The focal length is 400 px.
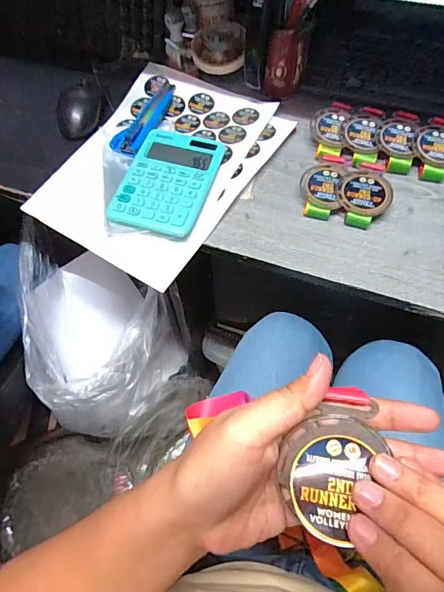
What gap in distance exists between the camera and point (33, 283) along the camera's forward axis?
2.148 feet

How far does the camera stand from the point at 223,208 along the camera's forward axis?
477mm

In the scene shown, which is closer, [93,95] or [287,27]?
[287,27]

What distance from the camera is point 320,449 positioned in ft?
0.695

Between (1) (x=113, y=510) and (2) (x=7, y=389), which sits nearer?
(1) (x=113, y=510)

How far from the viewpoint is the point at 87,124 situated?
1.806ft

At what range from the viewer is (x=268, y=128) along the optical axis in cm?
53.2

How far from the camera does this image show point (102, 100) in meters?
0.565

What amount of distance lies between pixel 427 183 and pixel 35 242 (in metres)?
0.601

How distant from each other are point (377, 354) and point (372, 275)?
0.129 m

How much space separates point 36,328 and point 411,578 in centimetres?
60.9

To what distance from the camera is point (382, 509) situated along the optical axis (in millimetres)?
181

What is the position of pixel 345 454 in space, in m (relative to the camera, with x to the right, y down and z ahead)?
(0.064, 0.082, 0.209)

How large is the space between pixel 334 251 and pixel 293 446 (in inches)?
10.89

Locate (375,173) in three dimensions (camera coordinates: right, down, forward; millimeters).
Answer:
(181, -144, 472)

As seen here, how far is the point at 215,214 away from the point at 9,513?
0.531 metres

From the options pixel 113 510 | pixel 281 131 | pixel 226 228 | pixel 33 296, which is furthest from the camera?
pixel 33 296

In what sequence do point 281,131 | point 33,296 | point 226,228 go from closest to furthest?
1. point 226,228
2. point 281,131
3. point 33,296

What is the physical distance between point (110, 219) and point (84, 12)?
0.393 metres

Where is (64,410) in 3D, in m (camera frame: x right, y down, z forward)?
(-0.241, 0.175, 0.614)

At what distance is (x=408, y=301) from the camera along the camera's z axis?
1.358 feet

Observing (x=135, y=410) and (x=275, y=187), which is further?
(x=135, y=410)

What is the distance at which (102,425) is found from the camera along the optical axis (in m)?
0.658
